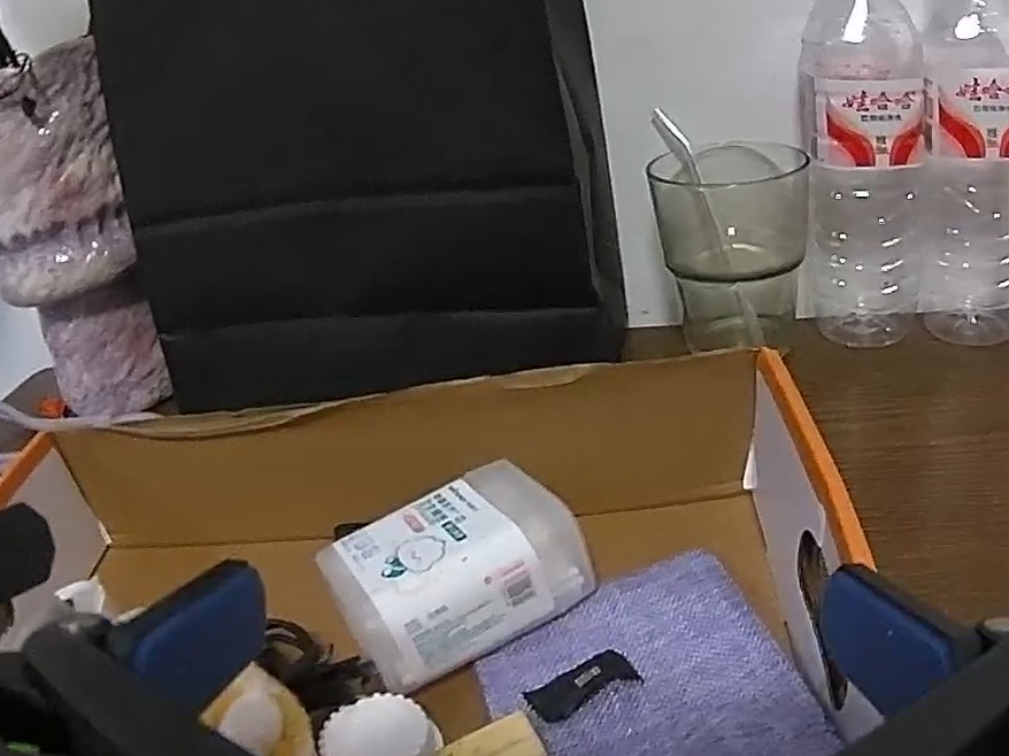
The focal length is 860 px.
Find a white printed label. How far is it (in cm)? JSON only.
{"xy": [449, 569], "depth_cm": 27.1}
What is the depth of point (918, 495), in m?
0.337
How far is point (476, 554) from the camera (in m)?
0.274
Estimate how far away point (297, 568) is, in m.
0.355
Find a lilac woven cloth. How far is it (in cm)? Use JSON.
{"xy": [724, 703], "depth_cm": 25.0}
